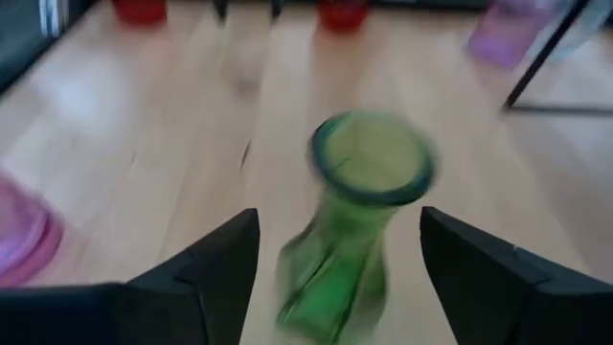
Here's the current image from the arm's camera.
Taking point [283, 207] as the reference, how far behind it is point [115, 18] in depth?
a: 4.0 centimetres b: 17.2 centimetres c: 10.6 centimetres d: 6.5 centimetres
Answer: b
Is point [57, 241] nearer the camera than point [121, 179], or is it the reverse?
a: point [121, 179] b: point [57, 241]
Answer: b
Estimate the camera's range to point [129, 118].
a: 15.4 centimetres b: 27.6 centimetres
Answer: b
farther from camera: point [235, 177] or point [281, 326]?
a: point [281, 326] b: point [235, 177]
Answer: b
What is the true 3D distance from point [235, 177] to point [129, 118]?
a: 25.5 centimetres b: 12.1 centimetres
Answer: b
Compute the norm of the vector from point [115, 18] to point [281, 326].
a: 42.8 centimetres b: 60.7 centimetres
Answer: a
